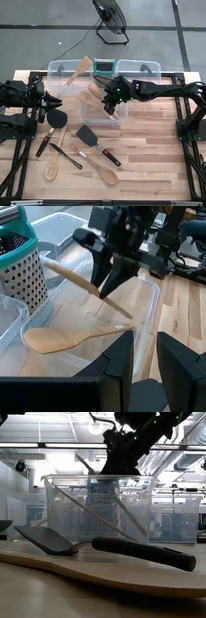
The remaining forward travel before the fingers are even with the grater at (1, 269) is 20.8 centimetres.
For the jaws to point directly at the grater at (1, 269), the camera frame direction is up.
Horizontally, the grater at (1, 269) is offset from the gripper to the left.
